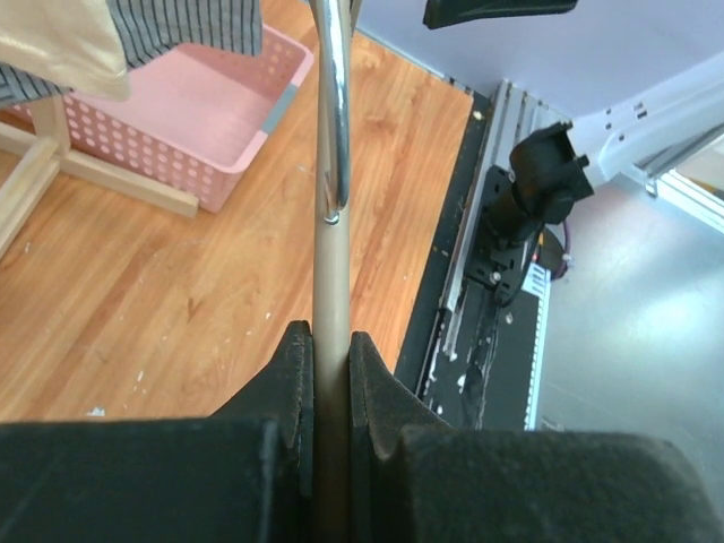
How far does the camera sit from the spot at pixel (x=460, y=361)?
52 cm
Guess how far the spot at pixel (x=28, y=302) is from the lens.
39 cm
How much distance separates the camera from the spot at pixel (x=362, y=341)?
13 cm
Taking 60 cm as the threshold, is the spot at pixel (x=95, y=250) beyond it from the camera? True or false?
false
Give me the range from the camera to the spot at pixel (x=415, y=298).
54 cm
Could you check which is nearer to the camera, the spot at pixel (x=574, y=301) or the spot at pixel (x=89, y=437)?
the spot at pixel (x=89, y=437)
Give an estimate of the distance between the spot at pixel (x=28, y=302) and the spot at pixel (x=362, y=341).
38 cm
